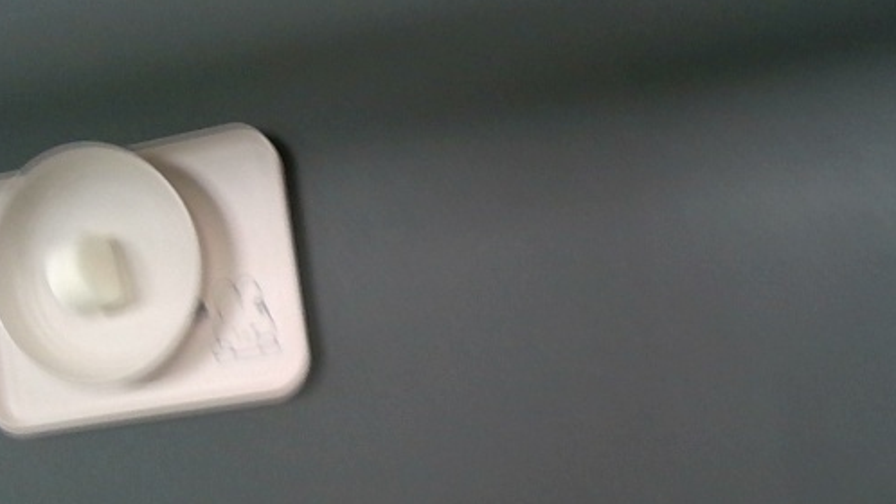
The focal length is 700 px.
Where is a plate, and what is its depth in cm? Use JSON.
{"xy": [35, 236], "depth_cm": 60.2}
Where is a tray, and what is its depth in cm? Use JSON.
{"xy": [250, 252], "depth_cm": 57.5}
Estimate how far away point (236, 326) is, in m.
0.579
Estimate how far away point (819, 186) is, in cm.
50.9
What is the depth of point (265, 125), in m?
0.573
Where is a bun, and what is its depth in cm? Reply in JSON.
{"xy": [94, 274], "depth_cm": 59.5}
